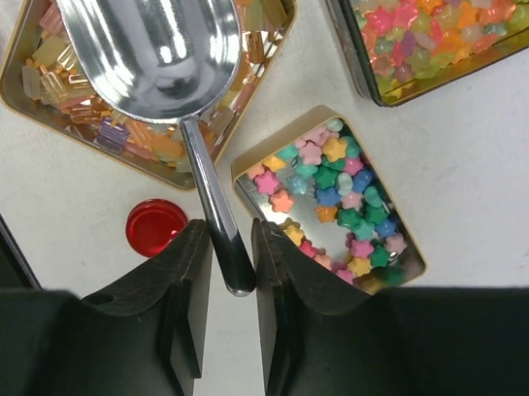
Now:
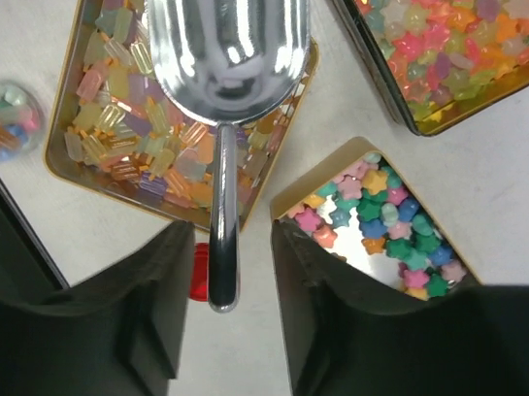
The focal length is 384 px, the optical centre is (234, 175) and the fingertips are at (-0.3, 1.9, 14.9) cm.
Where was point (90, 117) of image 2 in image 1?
[53, 53]
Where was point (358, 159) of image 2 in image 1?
[322, 122]
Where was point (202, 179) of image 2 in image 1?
[165, 132]
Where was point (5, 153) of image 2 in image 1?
out of view
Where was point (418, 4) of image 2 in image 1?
out of view
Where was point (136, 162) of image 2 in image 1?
[98, 106]
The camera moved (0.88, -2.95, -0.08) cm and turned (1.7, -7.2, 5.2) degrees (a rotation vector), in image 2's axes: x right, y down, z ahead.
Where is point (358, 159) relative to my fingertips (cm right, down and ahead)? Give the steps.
Match in image 1: (322, 122)
Lens distortion: small
Without the rotation = (322, 122) rotated by (-1.7, 7.2, -5.2) degrees = (369, 122)
Shift in y = 122 - 159 = -37 px
Pixels from centre = 122 - 175 = -53 px
Depth = (focal length * move down - pixels from centre * move ahead) / shift = (384 * (-2.95) - (-53) * (-0.08)) / (-37) = (-1132.8 - 4.24) / (-37) = -1137.04 / (-37) = 30.7 cm
Right of the camera = (x - centre x) * depth / focal length = (358 - 234) * 30.7 / 384 = 9.9 cm
Down from the camera = (y - centre y) * depth / focal length = (159 - 175) * 30.7 / 384 = -1.3 cm
From the fingertips = (right, down, depth) - fingertips = (9.9, -1.3, 30.7) - (-0.3, 1.9, 14.9) = (10.2, -3.2, 15.8) cm
Would closing now pinch that exact spot? no
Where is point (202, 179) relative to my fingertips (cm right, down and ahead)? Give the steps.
Match in image 1: (165, 132)
Lens distortion: small
Without the rotation = (165, 132) rotated by (-1.7, 7.2, -5.2) degrees = (211, 148)
Shift in y = 148 - 179 = -31 px
Pixels from centre = 148 - 175 = -27 px
Depth = (focal length * move down - pixels from centre * move ahead) / shift = (384 * (-2.95) - (-27) * (-0.08)) / (-31) = (-1132.8 - 2.16) / (-31) = -1134.96 / (-31) = 36.6 cm
Right of the camera = (x - centre x) * depth / focal length = (202 - 234) * 36.6 / 384 = -3.1 cm
Down from the camera = (y - centre y) * depth / focal length = (179 - 175) * 36.6 / 384 = 0.4 cm
From the fingertips = (right, down, depth) - fingertips = (-3.1, 0.4, 36.6) - (-0.3, 1.9, 14.9) = (-2.8, -1.5, 21.7) cm
Would closing now pinch that exact spot? no
